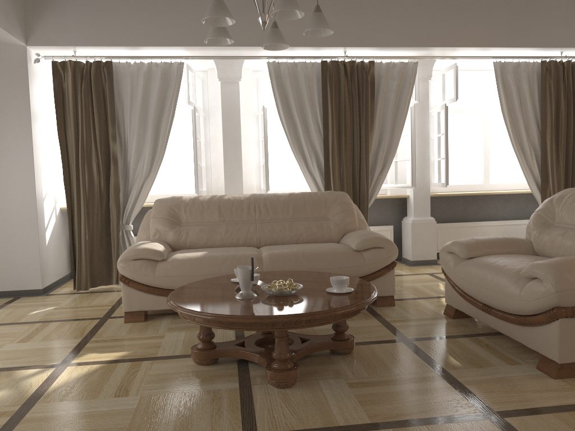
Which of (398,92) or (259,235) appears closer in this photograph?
(259,235)

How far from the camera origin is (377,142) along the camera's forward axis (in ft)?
17.1

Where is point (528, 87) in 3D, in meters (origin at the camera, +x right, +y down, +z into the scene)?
(2.58, -1.37, 5.33)

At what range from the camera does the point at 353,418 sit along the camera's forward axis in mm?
2067

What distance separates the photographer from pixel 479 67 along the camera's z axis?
598cm

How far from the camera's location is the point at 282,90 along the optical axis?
16.6 ft

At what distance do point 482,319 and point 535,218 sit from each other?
0.84 m

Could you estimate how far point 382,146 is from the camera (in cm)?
518

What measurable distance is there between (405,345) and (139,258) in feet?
6.41

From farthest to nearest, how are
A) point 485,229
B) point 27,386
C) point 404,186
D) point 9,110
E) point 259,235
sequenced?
1. point 485,229
2. point 404,186
3. point 9,110
4. point 259,235
5. point 27,386

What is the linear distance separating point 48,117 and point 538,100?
514 centimetres

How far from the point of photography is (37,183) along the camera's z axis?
15.3 feet

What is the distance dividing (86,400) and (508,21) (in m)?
5.10

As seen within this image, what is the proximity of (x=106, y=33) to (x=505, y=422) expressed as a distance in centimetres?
444

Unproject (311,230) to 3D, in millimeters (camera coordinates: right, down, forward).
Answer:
(204, 132, 4263)

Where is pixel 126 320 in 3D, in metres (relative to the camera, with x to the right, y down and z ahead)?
(-1.17, 0.77, 3.63)

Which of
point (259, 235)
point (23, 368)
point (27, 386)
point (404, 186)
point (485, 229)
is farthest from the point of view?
point (485, 229)

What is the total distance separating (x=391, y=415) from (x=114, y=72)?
161 inches

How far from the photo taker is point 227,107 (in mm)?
5319

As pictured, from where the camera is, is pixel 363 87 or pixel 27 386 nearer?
pixel 27 386

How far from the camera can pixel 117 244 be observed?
482cm

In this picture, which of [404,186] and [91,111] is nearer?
[91,111]

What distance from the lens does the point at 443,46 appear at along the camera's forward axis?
5023mm
